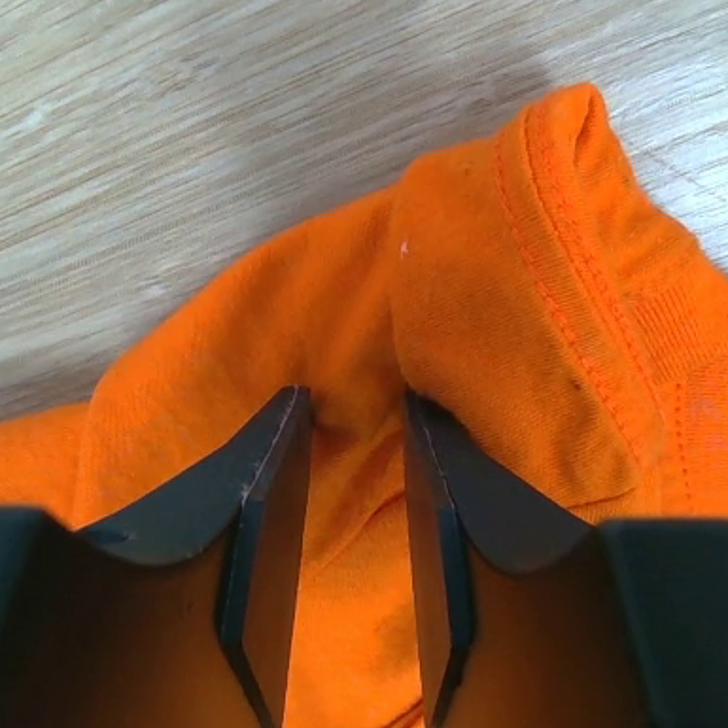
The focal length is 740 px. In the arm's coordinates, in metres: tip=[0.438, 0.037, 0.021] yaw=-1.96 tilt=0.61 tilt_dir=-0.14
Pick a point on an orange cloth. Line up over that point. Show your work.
Orange cloth: pixel (517, 282)
Spot straight below the gripper: (352, 408)
Offset right in the picture: about 0.030 m
Offset up in the picture: about 0.034 m
Picture right, in the arm's axes = (cos(yaw), sin(yaw)) = (cos(-1.96), sin(-1.96)) = (-0.379, -0.925)
Picture up, in the arm's axes = (-sin(yaw), cos(yaw)) = (0.925, -0.379)
Move = offset right * picture right + offset up * picture up = 0.030 * (-0.379, -0.925) + 0.034 * (0.925, -0.379) = (0.020, -0.041) m
Target = tip + move = (0.438, 0.037) + (0.020, -0.041) = (0.458, -0.004) m
Distance to move = sqrt(0.020^2 + (-0.041)^2) = 0.046 m
Lined up to begin with (within 0.02 m)? 0.046 >= 0.02, so no
